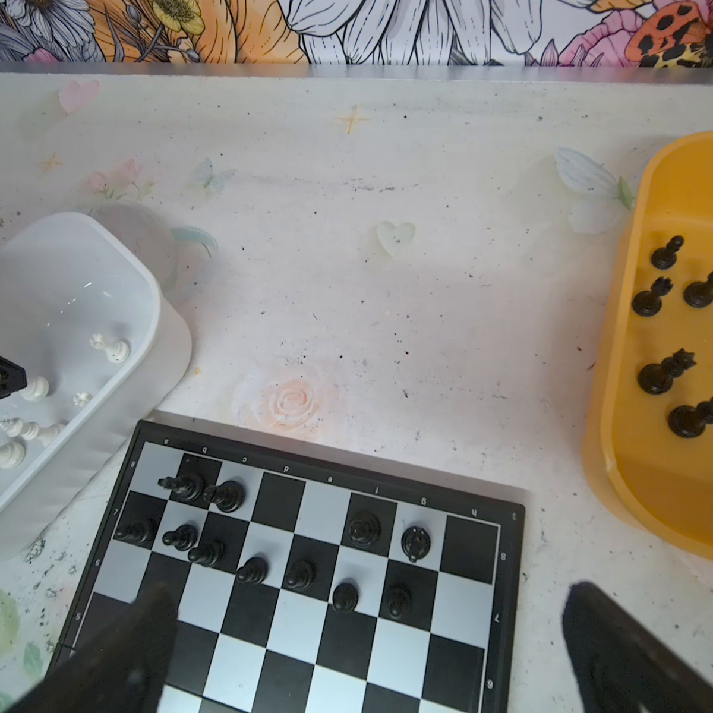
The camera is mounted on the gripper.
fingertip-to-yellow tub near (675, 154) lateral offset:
201 millimetres to the right
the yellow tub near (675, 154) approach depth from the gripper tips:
228 millimetres
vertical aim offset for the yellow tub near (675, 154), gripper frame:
92 millimetres up
